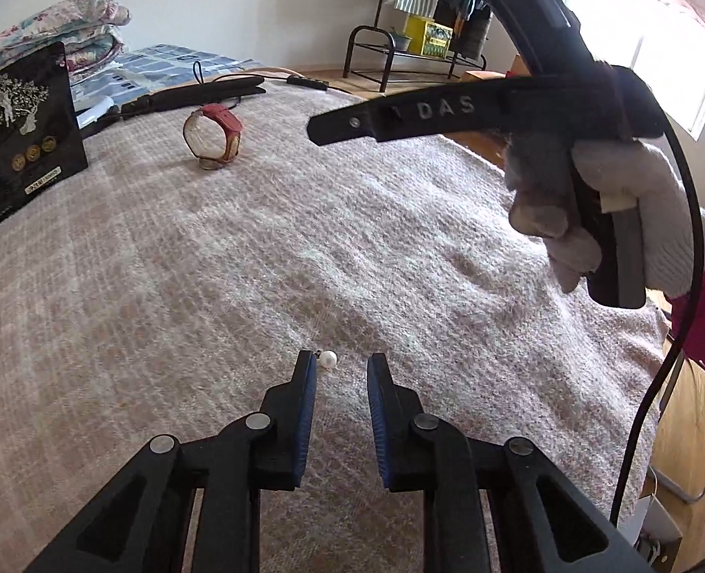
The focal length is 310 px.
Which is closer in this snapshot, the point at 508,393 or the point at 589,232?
the point at 589,232

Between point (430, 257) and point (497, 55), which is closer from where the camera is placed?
point (430, 257)

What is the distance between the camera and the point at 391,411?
8.0 cm

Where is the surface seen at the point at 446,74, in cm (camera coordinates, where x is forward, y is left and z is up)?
(242.0, -93.0, 202.6)

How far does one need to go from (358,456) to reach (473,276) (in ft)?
0.482

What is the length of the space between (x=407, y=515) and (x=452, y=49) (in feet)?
8.937

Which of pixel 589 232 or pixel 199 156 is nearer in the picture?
pixel 589 232

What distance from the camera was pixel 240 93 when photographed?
1.202ft

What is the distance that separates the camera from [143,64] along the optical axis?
63.7 centimetres

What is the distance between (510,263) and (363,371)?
154 mm

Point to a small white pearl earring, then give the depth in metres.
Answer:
(328, 359), 0.151 metres

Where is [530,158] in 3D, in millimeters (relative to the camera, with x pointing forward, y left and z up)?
(108, -75, 52)

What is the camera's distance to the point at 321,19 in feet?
4.703

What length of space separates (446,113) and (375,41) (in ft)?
7.017

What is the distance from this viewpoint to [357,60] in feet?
5.862

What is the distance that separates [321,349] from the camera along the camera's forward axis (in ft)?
0.516

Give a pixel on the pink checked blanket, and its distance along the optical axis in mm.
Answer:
(285,246), 196 mm

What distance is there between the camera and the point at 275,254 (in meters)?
0.190

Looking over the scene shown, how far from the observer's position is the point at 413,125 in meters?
0.104

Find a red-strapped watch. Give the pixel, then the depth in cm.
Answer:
(214, 135), 28.5 cm
